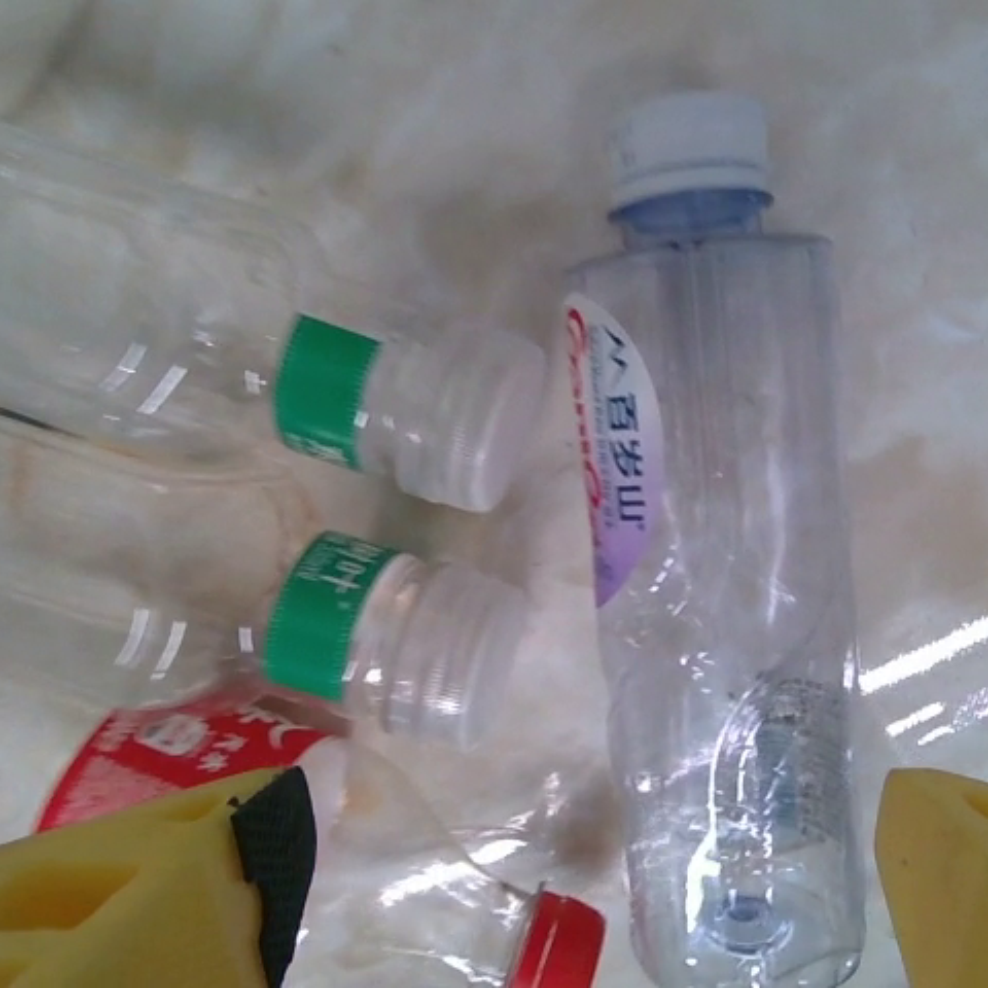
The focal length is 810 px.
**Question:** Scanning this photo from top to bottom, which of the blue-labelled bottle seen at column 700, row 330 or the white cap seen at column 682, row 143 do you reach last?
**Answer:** the blue-labelled bottle

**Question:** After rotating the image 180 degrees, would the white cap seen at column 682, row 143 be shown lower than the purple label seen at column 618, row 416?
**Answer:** yes

